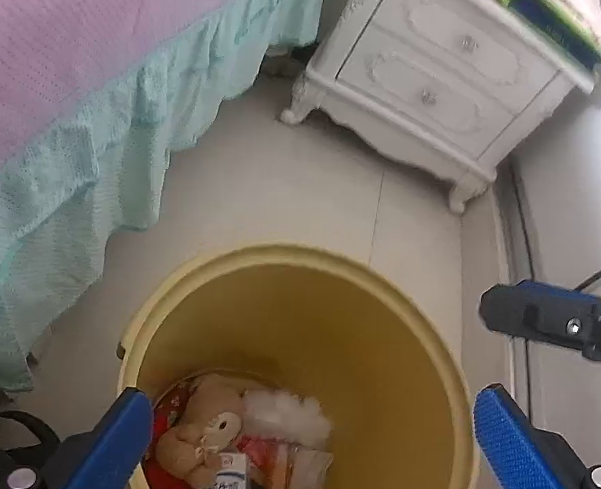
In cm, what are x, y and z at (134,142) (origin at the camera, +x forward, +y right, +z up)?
(36.7, -15.5, 9.7)

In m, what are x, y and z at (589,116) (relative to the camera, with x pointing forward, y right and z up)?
(0.683, 0.583, 0.274)

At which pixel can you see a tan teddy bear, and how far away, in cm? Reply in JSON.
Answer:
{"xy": [203, 435], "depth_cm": 40.8}

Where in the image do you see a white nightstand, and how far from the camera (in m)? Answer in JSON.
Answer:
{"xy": [435, 72], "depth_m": 0.742}

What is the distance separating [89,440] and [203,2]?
382 mm

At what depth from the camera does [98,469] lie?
0.07 metres

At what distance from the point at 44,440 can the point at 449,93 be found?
2.875ft

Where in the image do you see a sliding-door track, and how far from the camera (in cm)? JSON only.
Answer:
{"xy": [517, 243], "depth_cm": 77.1}

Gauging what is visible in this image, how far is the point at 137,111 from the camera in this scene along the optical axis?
34.0 cm

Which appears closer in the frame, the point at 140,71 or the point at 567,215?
the point at 140,71

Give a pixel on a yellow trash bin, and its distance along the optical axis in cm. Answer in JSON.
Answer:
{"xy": [380, 298], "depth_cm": 37.1}

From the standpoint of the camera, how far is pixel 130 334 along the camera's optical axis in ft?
0.82

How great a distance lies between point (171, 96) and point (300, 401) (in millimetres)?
392

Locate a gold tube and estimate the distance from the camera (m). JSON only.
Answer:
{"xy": [274, 486], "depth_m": 0.447}

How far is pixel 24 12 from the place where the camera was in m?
0.14

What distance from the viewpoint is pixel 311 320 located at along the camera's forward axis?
0.42 m

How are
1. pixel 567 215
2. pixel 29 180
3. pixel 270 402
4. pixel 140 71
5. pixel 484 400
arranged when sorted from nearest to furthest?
pixel 484 400, pixel 29 180, pixel 140 71, pixel 270 402, pixel 567 215

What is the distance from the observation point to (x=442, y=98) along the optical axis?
77.7cm

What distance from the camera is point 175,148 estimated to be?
1.768ft

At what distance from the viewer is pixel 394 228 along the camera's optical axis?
84.5 cm

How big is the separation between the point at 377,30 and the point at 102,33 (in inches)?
24.45

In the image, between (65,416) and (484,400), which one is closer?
(484,400)
